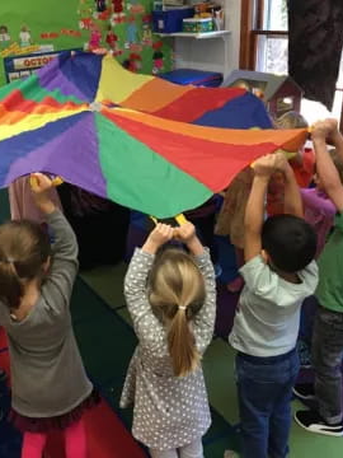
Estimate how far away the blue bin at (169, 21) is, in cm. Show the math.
Edge pixels: (151, 19), (193, 15)
True size across the line of sight ≈ 36.4 cm
Size in pixels = √((193 − 151)² + (19 − 15)²) = 42 px
Focal length ≈ 530 px
Distance = focal length × true size ÷ size in pixels = 530 × 36.4 ÷ 42 = 459.3 cm
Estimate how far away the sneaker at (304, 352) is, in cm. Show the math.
Edge pixels: (302, 340), (305, 369)
True size across the line of sight ≈ 15.7 cm
Size in pixels = √((305 − 302)² + (369 − 340)²) = 29 px
Distance = focal length × true size ÷ size in pixels = 530 × 15.7 ÷ 29 = 286.9 cm
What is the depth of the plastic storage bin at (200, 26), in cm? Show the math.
Edge pixels: (182, 25), (214, 25)
True size across the line of sight ≈ 26.1 cm
Size in pixels = 214 − 182 = 32 px
Distance = focal length × true size ÷ size in pixels = 530 × 26.1 ÷ 32 = 432.3 cm
